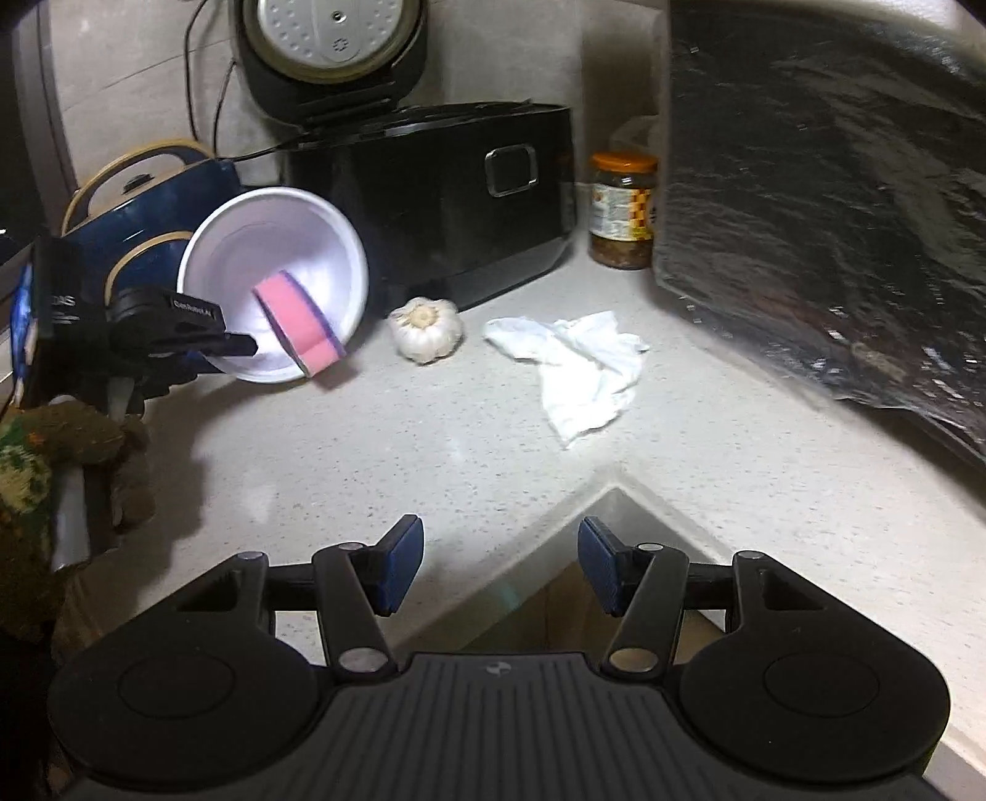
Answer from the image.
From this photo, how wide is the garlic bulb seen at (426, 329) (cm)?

about 5.2cm

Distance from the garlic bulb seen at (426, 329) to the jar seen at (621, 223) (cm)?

about 22.3cm

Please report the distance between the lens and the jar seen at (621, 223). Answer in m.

about 0.404m

